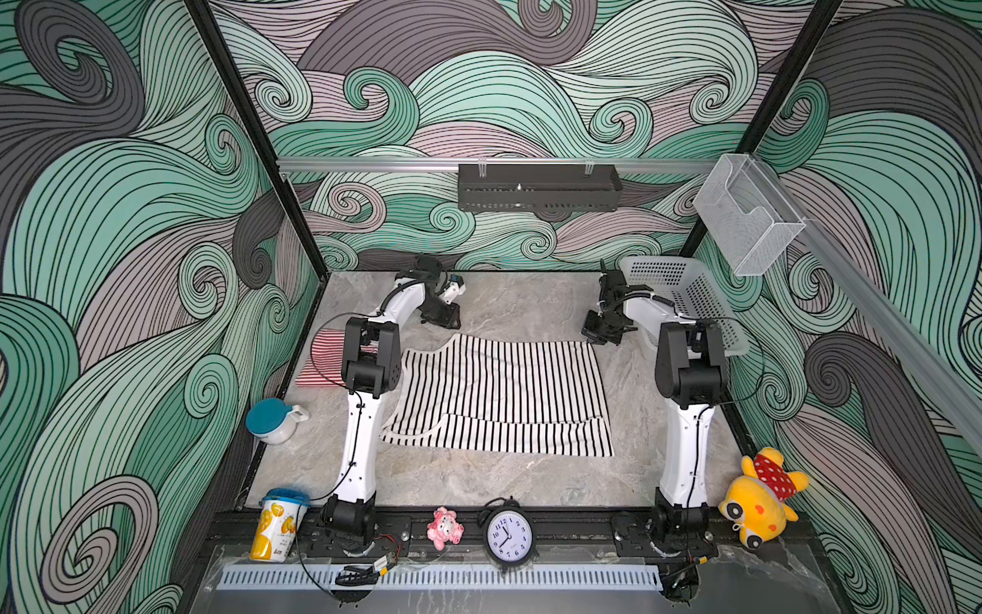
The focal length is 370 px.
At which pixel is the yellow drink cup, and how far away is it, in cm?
(282, 509), 71.8 cm
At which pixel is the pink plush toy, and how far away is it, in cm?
(443, 528), 72.6 cm
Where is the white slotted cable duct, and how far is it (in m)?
(643, 577), 0.709 m
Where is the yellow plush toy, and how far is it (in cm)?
(754, 503), 72.0 cm
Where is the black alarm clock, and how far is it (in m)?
(510, 534), 0.727 m
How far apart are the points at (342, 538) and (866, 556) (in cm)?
93.7
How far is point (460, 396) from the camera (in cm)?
94.7
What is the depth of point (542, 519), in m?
0.78
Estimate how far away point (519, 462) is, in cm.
84.6
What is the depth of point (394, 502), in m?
0.80
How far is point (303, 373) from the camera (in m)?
0.96
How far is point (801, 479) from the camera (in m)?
0.78
